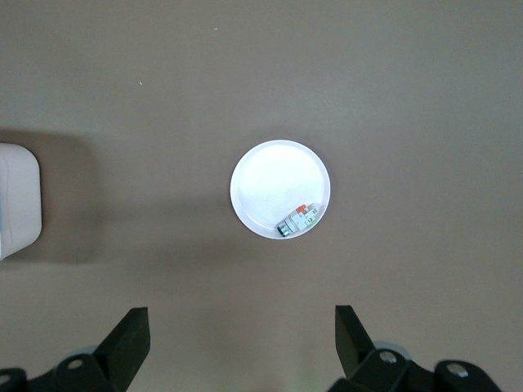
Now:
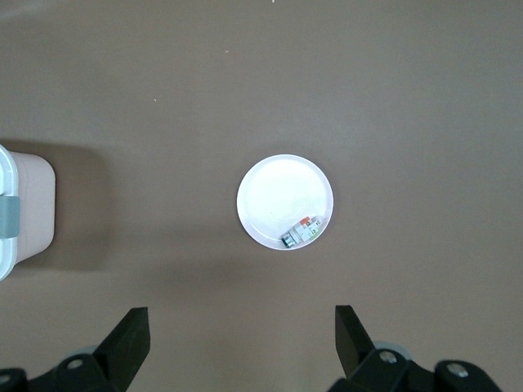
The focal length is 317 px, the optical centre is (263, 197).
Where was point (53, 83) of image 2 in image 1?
[30, 66]
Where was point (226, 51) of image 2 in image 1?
[215, 29]
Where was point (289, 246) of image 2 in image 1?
[285, 235]
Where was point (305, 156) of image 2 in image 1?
[301, 141]
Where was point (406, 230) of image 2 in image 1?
[406, 217]
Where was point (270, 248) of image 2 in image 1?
[266, 237]
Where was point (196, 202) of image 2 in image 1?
[188, 191]
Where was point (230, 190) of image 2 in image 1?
[223, 178]
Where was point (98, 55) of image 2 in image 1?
[77, 34]
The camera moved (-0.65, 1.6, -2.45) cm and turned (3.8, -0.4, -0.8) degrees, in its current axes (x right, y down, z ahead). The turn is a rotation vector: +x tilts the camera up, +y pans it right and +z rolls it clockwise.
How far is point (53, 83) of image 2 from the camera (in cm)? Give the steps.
Same point in image 1: (30, 66)
Lens distortion: small
With the camera's turn undone = (30, 66) rotated by (-3.8, 0.4, 0.8) degrees = (41, 87)
Disparity in x = 41 - 53 = -12 px
Pixels from centre = 41 - 263 = -222 px
Depth = (focal length · move right - pixels from centre · move ahead) / disparity = (317 · (-0.65) - (-222) · (-2.45)) / (-12) = (-206.05 - 543.9) / (-12) = -749.95 / (-12) = 62.5 cm
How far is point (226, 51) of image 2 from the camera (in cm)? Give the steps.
Same point in image 1: (215, 29)
Lens distortion: small
With the camera's turn undone = (215, 29) rotated by (-3.8, 0.4, 0.8) degrees = (221, 55)
Disparity in x = 221 - 226 = -5 px, too small to triangulate
Depth by eye ≈ 60.3 cm
